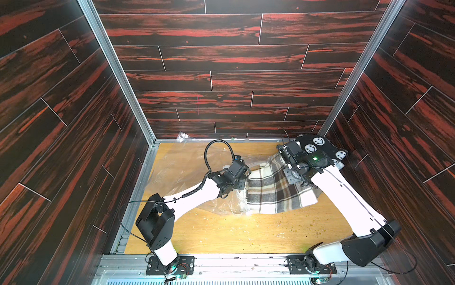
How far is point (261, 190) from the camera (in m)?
0.928
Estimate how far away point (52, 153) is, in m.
0.553
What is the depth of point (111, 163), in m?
0.833
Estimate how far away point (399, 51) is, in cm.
67.4
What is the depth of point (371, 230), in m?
0.401
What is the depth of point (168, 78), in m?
0.906
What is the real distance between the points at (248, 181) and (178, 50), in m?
0.731
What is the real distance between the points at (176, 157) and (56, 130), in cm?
64.2
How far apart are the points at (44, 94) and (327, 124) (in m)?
1.342
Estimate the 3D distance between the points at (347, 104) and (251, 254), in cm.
95.1
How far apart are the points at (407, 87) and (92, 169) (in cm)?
126.1
